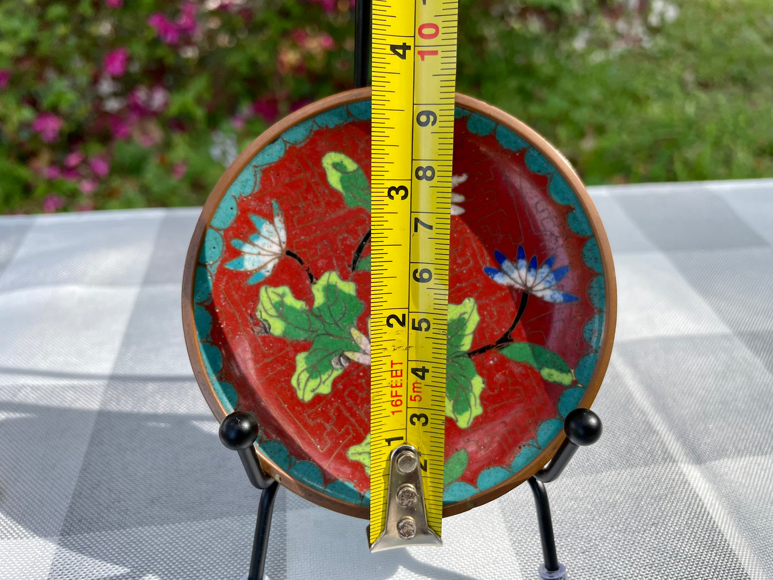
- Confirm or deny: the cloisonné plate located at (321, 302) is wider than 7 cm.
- Yep
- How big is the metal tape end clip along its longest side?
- Approx. 2.1 cm
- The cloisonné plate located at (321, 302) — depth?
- Approx. 23.1 cm
